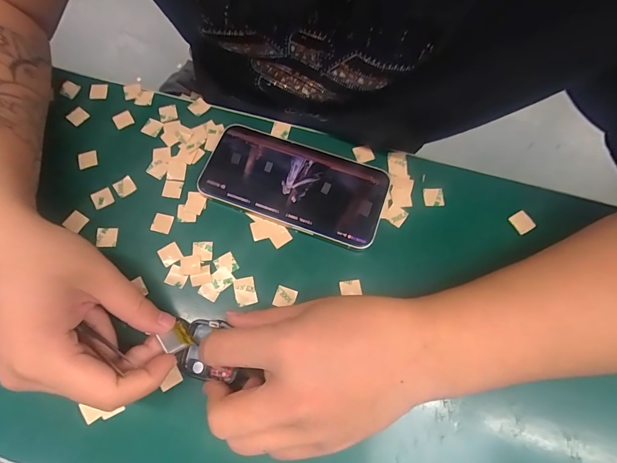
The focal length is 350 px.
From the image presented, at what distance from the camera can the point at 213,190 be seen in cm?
27.6

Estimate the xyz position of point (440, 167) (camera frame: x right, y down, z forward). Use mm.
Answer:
(110, -54, 305)

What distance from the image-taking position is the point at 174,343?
0.224 meters

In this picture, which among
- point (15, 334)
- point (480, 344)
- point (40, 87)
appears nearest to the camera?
point (15, 334)

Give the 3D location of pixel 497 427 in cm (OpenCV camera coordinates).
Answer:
(12.3, 12.9, 24.1)

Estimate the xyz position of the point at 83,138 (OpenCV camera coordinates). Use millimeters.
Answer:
(-198, -82, 294)

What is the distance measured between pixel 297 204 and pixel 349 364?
0.437 ft

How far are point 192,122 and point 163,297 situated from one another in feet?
0.509

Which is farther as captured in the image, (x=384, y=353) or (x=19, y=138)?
(x=19, y=138)

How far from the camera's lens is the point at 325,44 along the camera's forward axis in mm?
261

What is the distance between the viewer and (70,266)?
0.621 ft

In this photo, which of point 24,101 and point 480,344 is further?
point 24,101

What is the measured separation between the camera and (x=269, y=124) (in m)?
0.308

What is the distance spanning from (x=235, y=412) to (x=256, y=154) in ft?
0.630

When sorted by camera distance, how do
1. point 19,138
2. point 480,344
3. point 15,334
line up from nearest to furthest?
point 15,334, point 480,344, point 19,138

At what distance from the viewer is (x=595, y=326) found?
0.210 m

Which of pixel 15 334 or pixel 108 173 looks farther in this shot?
pixel 108 173

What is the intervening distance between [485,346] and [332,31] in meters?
0.225

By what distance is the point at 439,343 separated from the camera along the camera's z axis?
7.82 inches

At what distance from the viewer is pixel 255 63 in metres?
0.301

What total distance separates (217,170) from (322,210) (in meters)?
0.091

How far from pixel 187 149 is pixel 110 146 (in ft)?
0.225

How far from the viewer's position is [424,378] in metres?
0.197
